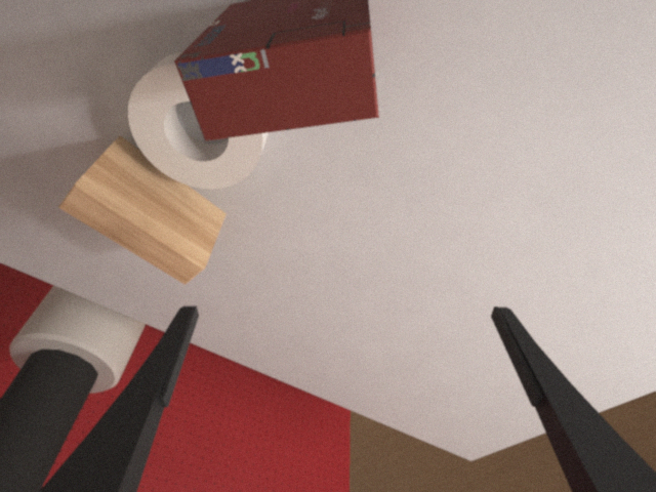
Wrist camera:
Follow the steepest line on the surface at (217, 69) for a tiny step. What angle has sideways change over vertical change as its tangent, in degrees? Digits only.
90
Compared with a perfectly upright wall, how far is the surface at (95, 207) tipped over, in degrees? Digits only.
89
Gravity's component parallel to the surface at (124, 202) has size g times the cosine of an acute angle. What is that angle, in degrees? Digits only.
0
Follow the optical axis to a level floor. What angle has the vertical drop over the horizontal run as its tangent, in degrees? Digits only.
49
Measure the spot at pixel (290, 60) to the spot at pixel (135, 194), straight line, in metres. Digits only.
0.13
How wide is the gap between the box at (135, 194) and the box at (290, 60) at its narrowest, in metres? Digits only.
0.08
